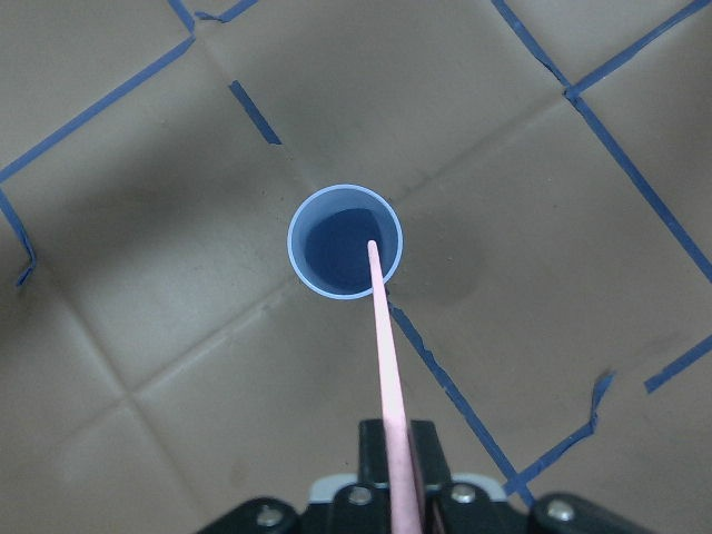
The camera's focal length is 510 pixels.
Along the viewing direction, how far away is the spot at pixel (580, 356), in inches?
About 17.3 inches.

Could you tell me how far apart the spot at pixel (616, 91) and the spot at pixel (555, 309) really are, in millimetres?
203 millimetres

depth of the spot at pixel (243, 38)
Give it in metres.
It's 0.480 metres away.

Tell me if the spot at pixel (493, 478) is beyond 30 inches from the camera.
No

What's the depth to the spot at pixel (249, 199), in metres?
It's 0.468 metres away.

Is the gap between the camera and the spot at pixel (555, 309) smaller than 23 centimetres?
No

